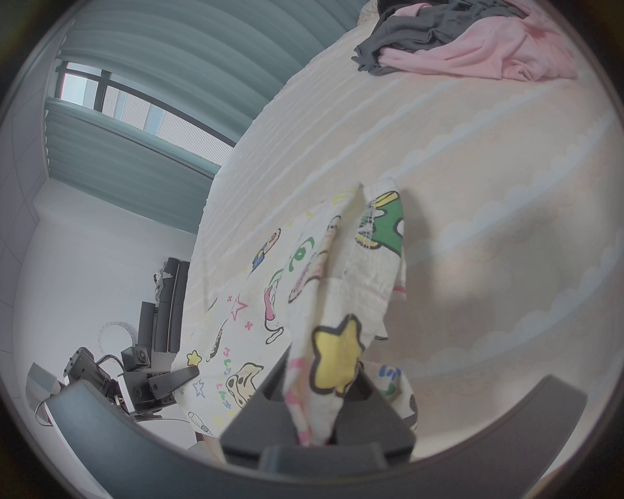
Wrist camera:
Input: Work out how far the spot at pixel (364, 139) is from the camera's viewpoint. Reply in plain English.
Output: It's 6.9 in away.
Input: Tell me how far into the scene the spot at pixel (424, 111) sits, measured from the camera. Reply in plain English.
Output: Its depth is about 4.9 in.
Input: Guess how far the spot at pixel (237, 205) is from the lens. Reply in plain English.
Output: Roughly 17.3 in from the viewpoint.
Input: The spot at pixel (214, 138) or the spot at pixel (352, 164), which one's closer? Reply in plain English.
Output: The spot at pixel (352, 164) is nearer.
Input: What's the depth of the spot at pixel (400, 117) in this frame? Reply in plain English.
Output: 5.7 in, roughly.
